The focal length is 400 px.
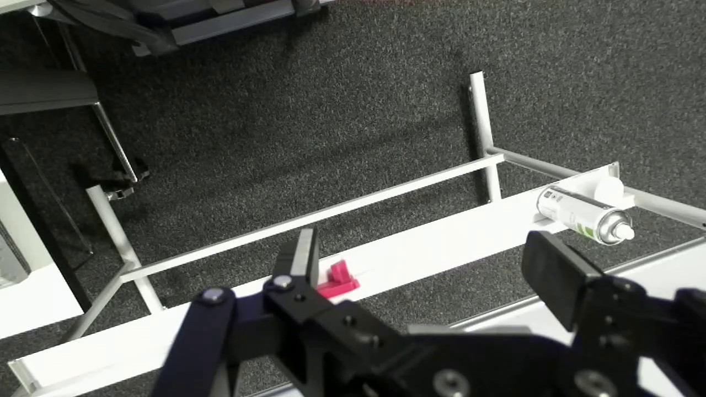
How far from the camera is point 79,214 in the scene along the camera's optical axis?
1.400 metres

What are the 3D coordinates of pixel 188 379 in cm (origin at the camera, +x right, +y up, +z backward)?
(-3.3, -3.6, -8.1)

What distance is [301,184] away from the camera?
4.916 feet

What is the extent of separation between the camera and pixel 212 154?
141.1 cm

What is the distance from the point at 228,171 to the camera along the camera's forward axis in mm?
1440

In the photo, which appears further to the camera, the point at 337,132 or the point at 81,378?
the point at 337,132

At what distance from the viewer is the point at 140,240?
1.466 meters

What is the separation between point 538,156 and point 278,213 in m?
1.057

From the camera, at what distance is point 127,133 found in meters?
1.348

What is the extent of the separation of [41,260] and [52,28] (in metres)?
0.982

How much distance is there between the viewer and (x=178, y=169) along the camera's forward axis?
141.0 centimetres

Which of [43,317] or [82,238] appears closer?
[43,317]

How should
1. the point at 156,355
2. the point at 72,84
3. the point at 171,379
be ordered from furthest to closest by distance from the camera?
the point at 72,84 → the point at 156,355 → the point at 171,379

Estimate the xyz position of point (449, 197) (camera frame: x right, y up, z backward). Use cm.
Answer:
(38.9, 0.6, -162.1)

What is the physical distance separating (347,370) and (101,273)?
5.497 ft

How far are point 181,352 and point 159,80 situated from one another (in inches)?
55.96

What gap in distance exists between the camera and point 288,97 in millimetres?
1391

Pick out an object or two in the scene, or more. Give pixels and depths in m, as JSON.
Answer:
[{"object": "white shelf", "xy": [436, 248], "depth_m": 0.814}]
